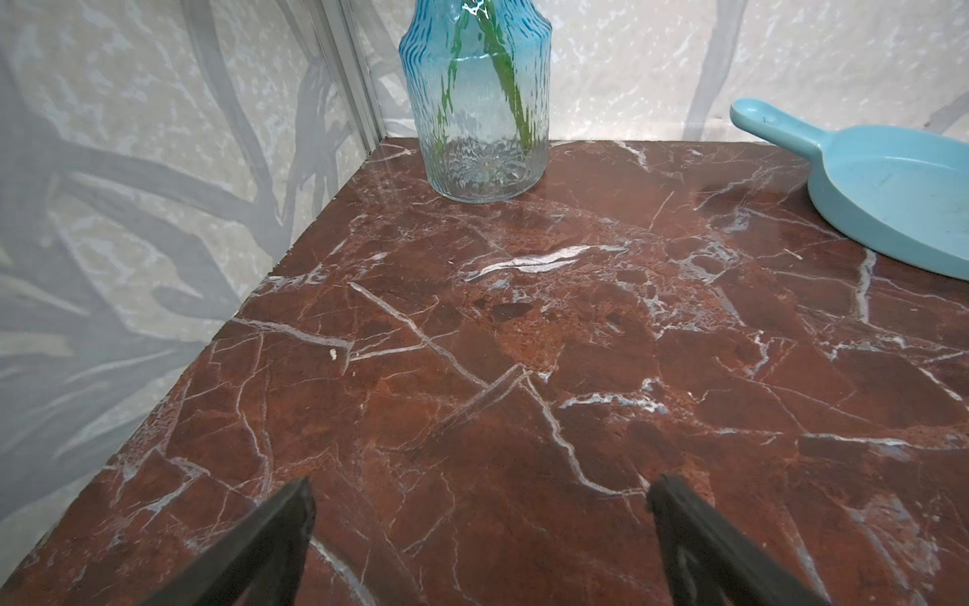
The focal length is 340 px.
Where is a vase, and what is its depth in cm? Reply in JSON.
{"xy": [476, 47], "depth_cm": 25.3}
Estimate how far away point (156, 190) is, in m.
0.25
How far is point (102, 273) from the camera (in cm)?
22.5
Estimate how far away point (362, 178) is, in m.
0.37
